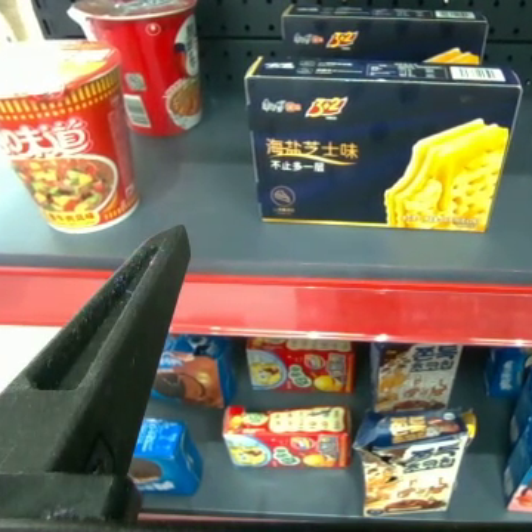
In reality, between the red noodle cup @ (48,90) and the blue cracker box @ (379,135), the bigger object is the blue cracker box.
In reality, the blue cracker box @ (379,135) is 9.5 centimeters wide.
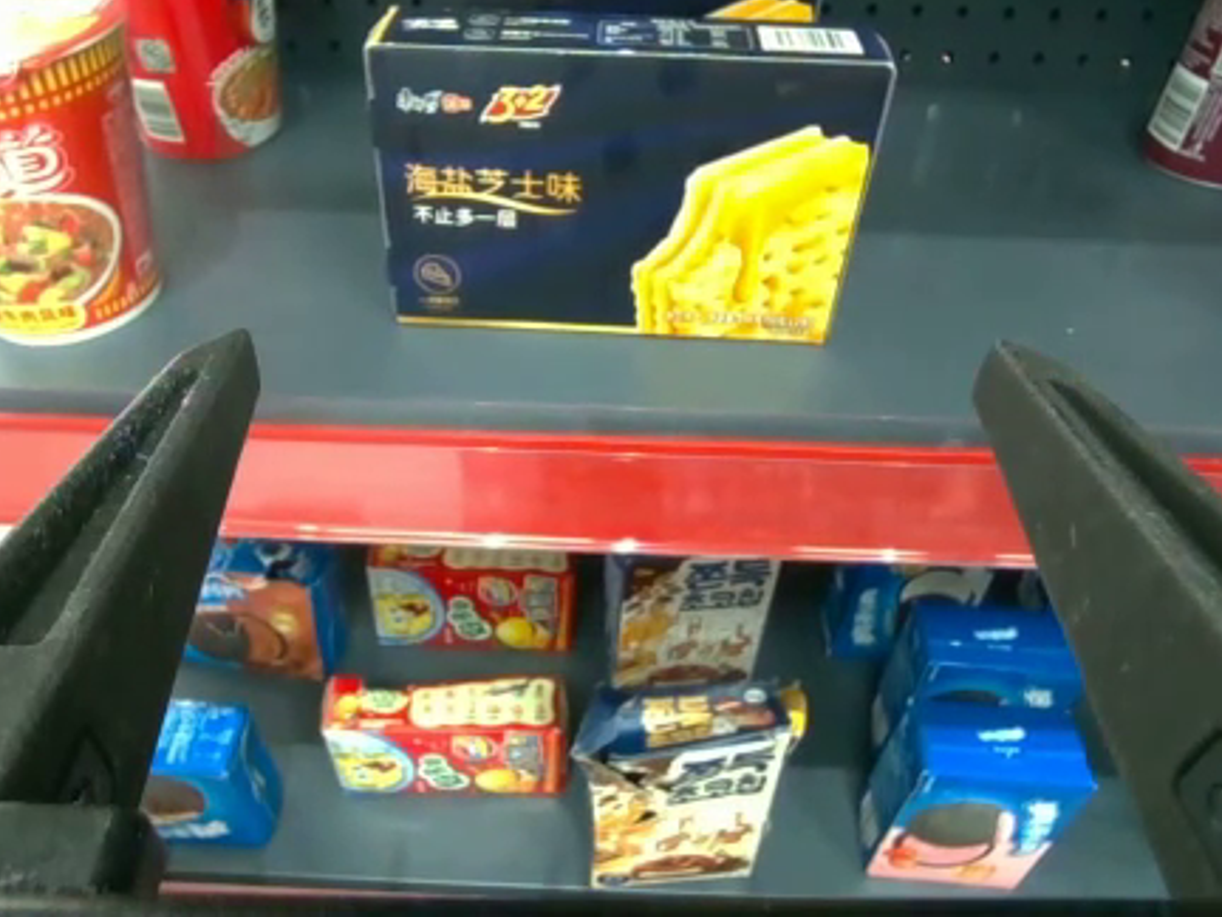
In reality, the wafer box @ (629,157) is 9.5 centimeters wide.
